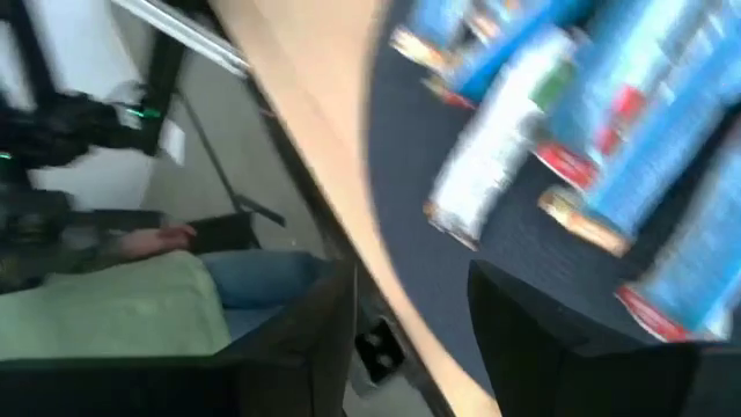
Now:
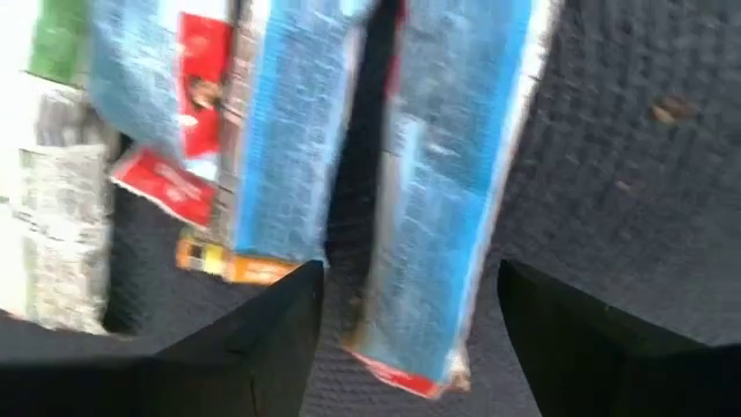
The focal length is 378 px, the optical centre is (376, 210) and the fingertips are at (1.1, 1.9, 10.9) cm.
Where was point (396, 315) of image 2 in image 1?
[686, 280]
